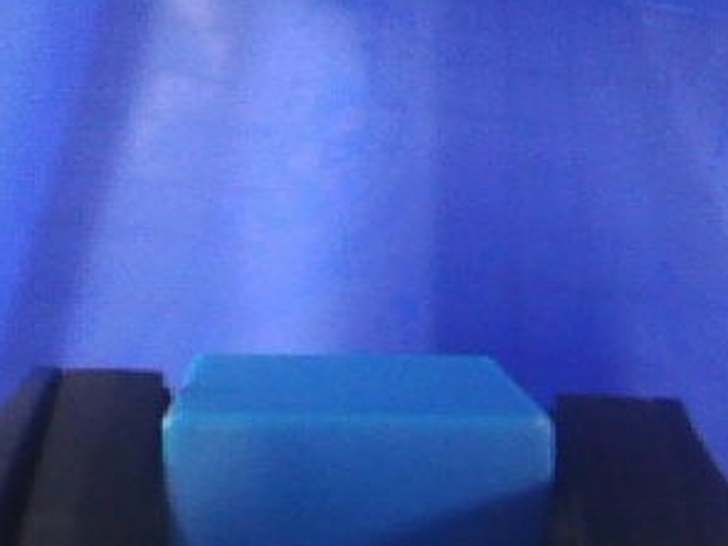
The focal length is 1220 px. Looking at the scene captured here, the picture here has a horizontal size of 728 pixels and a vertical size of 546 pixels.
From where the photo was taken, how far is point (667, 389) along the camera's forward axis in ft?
1.512

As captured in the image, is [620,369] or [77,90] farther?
[77,90]

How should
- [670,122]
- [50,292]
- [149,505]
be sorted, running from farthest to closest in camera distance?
[670,122] → [50,292] → [149,505]

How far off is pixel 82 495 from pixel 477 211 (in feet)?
1.348

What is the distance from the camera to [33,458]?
9.8 centimetres

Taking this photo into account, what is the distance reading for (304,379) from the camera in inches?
4.41

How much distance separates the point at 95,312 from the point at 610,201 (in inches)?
8.56

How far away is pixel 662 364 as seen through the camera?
0.468 metres

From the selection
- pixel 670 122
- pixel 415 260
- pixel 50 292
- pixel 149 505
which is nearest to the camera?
pixel 149 505

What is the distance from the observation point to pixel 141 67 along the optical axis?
0.514 metres

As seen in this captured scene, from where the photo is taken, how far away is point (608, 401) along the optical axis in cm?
10.9

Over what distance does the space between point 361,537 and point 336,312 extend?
35.3 cm

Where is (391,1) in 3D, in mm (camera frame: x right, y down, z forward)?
(13, -127, 562)

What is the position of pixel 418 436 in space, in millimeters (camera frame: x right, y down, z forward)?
(4, 13, 102)

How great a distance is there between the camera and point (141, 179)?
480mm

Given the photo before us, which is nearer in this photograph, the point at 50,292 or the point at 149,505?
the point at 149,505

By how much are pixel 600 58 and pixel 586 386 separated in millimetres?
178

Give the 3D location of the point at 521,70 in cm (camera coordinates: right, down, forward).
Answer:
(7.1, -9.2, 54.8)

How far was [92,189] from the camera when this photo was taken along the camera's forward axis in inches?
18.60

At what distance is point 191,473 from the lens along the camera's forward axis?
0.332ft

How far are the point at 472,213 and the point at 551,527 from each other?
397 mm

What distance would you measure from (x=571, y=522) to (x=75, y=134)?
42.0 centimetres

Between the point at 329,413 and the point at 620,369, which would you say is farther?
the point at 620,369
